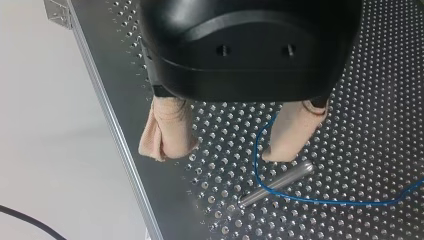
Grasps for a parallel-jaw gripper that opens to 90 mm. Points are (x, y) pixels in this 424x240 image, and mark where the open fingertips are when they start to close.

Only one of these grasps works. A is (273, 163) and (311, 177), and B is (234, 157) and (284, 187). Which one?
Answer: A

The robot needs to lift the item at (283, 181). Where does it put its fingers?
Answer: [[281, 153], [302, 199]]

